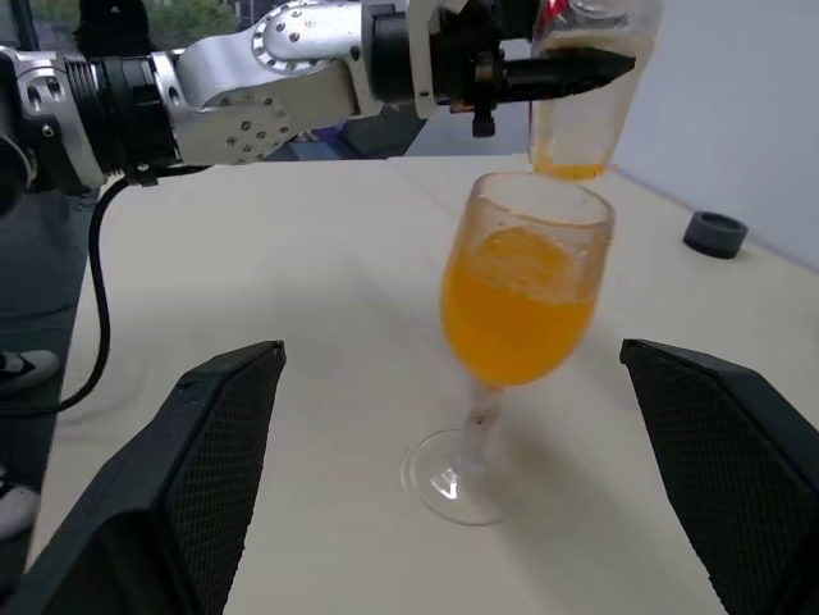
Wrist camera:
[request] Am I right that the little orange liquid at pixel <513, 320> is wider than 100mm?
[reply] No
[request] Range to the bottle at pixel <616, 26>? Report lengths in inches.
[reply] 9.4
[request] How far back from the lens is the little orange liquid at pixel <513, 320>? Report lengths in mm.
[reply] 203
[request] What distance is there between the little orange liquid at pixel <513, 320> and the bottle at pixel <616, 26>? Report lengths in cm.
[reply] 15.9
